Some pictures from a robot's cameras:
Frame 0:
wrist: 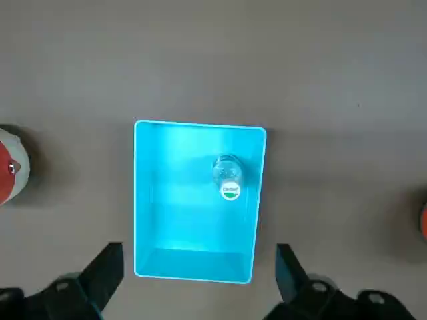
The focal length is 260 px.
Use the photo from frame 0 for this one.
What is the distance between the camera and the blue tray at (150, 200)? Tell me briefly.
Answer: Roughly 58.3 cm from the viewpoint.
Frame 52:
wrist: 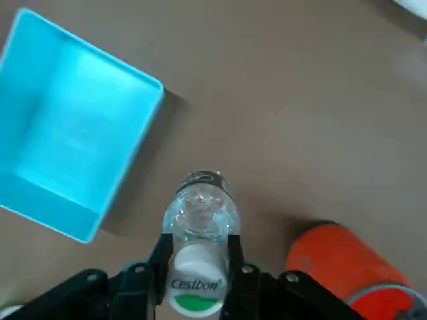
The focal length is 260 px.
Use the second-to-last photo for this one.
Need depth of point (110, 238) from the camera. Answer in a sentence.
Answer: The depth is 62.4 cm.
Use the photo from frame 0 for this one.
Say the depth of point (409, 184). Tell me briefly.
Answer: 58.4 cm or so.
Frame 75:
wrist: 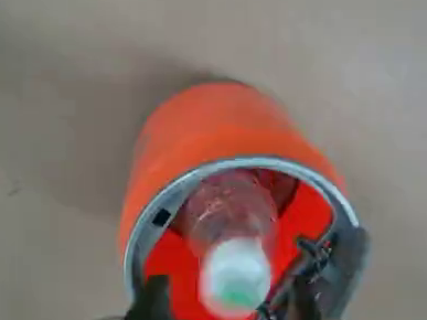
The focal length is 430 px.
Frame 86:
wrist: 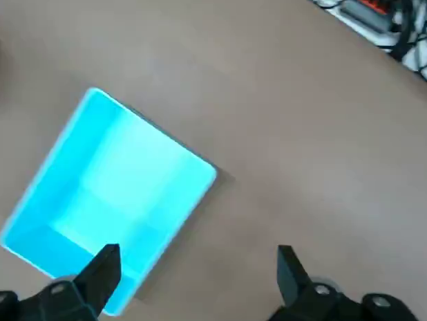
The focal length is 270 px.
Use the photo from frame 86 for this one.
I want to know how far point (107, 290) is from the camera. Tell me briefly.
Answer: Somewhere near 12.3 cm.
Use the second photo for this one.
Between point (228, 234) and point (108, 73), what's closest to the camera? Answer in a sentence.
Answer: It looks like point (228, 234) is nearer.
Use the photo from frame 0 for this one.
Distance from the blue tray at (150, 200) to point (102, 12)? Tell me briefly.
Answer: Around 40.7 cm, point to point.
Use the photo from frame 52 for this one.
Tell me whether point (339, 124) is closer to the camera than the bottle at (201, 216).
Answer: nope
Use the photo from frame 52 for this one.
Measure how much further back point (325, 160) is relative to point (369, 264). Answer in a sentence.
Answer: Depth difference is 13.4 cm.
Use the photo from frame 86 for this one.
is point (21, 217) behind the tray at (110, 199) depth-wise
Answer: nope
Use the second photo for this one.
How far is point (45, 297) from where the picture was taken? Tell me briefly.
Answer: 9.1 cm.
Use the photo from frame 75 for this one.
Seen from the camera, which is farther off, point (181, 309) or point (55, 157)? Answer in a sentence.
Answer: Point (55, 157) lies farther out.
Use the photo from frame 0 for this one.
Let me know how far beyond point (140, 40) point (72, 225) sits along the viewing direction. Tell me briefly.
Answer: Close to 8.2 cm.
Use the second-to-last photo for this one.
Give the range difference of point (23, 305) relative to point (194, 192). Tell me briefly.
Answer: 23.7 cm, approximately.
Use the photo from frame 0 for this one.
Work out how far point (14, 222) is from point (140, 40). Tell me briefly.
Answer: 52.5 cm or so.
